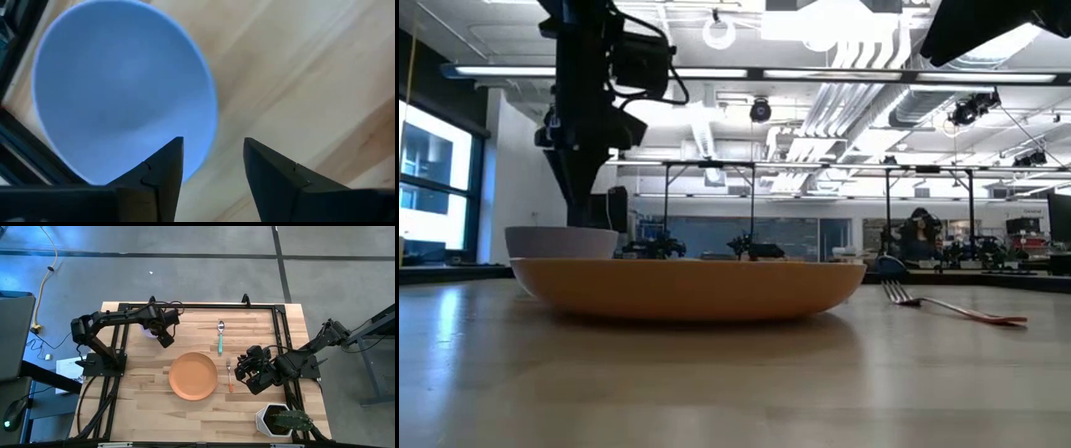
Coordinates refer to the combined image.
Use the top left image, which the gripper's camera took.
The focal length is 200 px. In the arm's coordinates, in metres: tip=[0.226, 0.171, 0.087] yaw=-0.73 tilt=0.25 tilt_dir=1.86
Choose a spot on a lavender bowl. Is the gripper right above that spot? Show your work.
Lavender bowl: pixel (123, 86)
Where the gripper would land: (230, 111)
Gap right in the image ~ -0.105 m
Gap up in the image ~ 0.026 m
Image right, in the arm's axes = (cos(yaw), sin(yaw)) = (cos(-0.73), sin(-0.73)) = (0.745, -0.667)
Image up, in the arm's axes = (-sin(yaw), cos(yaw)) = (0.667, 0.745)
Move = gap right * image right + gap up * image up = -0.105 * (0.745, -0.667) + 0.026 * (0.667, 0.745) = (-0.061, 0.089) m
Goal = tip + move = (0.226, 0.171) + (-0.061, 0.089) = (0.165, 0.260) m
Distance to move = sqrt((-0.061)**2 + 0.089**2) = 0.108 m
Lined up (within 0.02 m)? 0.108 >= 0.02, so no
